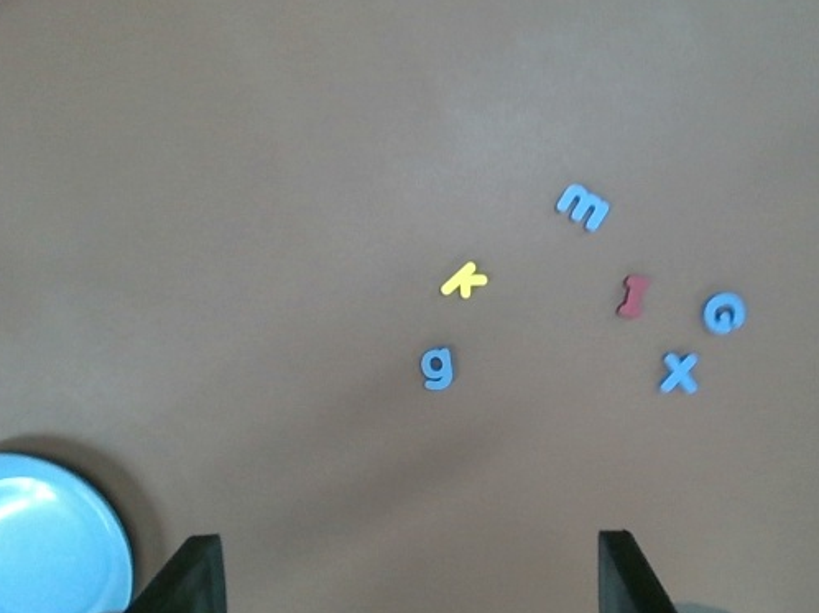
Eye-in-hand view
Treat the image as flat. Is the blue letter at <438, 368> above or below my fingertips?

Above.

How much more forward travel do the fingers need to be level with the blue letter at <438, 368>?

34.9 centimetres.

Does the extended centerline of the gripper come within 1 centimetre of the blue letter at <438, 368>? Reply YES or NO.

NO.

